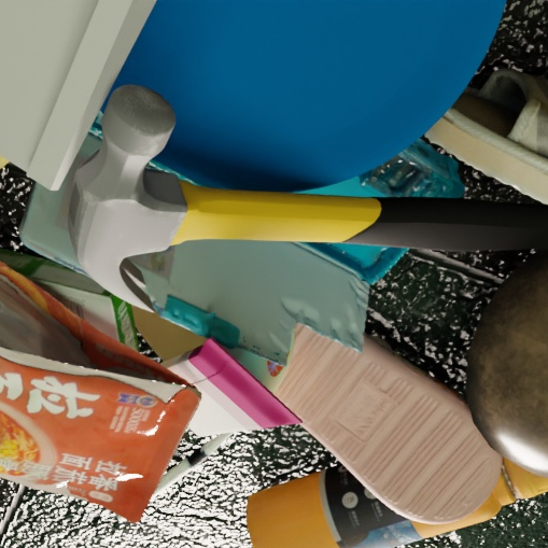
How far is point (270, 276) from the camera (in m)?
0.53
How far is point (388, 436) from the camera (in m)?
0.66
